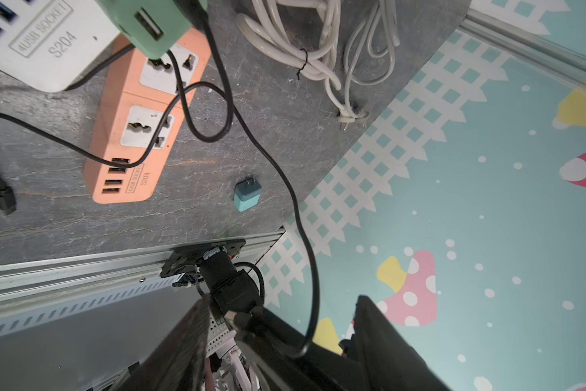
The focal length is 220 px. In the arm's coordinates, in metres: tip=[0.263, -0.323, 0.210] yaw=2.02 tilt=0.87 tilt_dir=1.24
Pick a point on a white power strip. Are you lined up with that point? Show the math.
White power strip: pixel (39, 35)
Spot straight below the gripper: (135, 103)
Offset right in the image: about -0.019 m
Offset up in the image: about 0.050 m
Image right, in the arm's axes = (cos(yaw), sin(yaw)) = (cos(2.02), sin(2.02)) = (-0.434, 0.901)
Image up, in the arm's axes = (-sin(yaw), cos(yaw)) = (-0.901, -0.434)
Move = offset right * image right + offset up * image up = -0.019 * (-0.434, 0.901) + 0.050 * (-0.901, -0.434) = (-0.037, -0.039) m
Target = tip + move = (0.263, -0.323) + (-0.037, -0.039) = (0.226, -0.362) m
Distance to move = sqrt((-0.037)^2 + (-0.039)^2) = 0.054 m
Lined up (within 0.02 m)? 0.054 >= 0.02, so no
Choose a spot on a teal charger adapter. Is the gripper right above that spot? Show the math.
Teal charger adapter: pixel (249, 188)
Spot straight below the gripper: (135, 103)
Offset right in the image: about 0.077 m
Offset up in the image: about -0.213 m
Image right, in the arm's axes = (cos(yaw), sin(yaw)) = (cos(2.02), sin(2.02)) = (-0.434, 0.901)
Image up, in the arm's axes = (-sin(yaw), cos(yaw)) = (-0.901, -0.434)
Move = offset right * image right + offset up * image up = 0.077 * (-0.434, 0.901) + (-0.213) * (-0.901, -0.434) = (0.158, 0.162) m
Target = tip + move = (0.263, -0.323) + (0.158, 0.162) = (0.421, -0.161) m
Distance to move = sqrt(0.158^2 + 0.162^2) = 0.226 m
Lined up (within 0.02 m)? 0.226 >= 0.02, so no
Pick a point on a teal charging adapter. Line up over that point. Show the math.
Teal charging adapter: pixel (148, 17)
Spot straight below the gripper: (135, 103)
Offset right in the image: about 0.023 m
Offset up in the image: about 0.060 m
Image right, in the arm's axes = (cos(yaw), sin(yaw)) = (cos(2.02), sin(2.02)) = (-0.434, 0.901)
Image up, in the arm's axes = (-sin(yaw), cos(yaw)) = (-0.901, -0.434)
Move = offset right * image right + offset up * image up = 0.023 * (-0.434, 0.901) + 0.060 * (-0.901, -0.434) = (-0.064, -0.005) m
Target = tip + move = (0.263, -0.323) + (-0.064, -0.005) = (0.199, -0.328) m
Distance to move = sqrt((-0.064)^2 + (-0.005)^2) = 0.064 m
Lined up before moving (within 0.02 m)? 0.064 >= 0.02, so no
